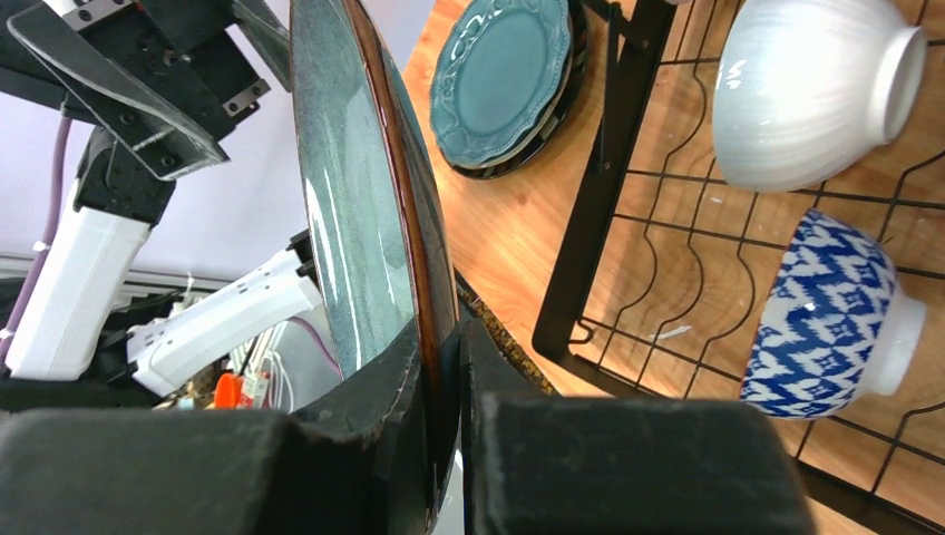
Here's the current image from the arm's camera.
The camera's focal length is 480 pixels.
Suppose the blue patterned bowl @ 841,318 gets nudged to the right in the picture; would it end up more centred?
No.

One statement says the blue patterned bowl @ 841,318 is right of the image centre; another says it is left. Which should be rejected, the first or the second?
The second.

